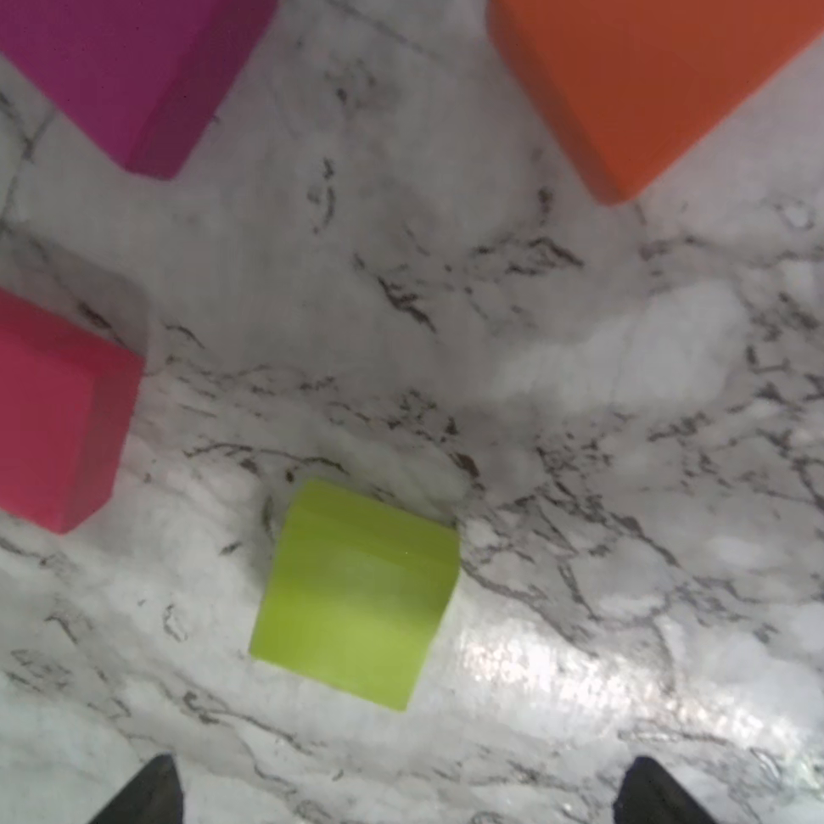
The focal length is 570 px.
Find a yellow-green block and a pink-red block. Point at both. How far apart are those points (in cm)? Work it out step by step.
Yellow-green block: at (365, 566), depth ~ 9.4 cm
Pink-red block: at (19, 389), depth ~ 9.1 cm
Offset in the image plane ~ 6.1 cm
Depth offset = 9.4 - 9.1 = 0.3 cm
Straight-line distance = sqrt(offset in the image plane**2 + depth offset**2) = sqrt(6.1**2 + 0.3**2) = 6.1 cm
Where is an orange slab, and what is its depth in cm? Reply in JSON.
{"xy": [636, 32], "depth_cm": 6.9}
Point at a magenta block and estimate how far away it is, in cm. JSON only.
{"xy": [127, 25], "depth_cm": 7.4}
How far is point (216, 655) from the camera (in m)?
0.123
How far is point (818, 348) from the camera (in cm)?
9.1
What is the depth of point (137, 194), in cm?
9.4
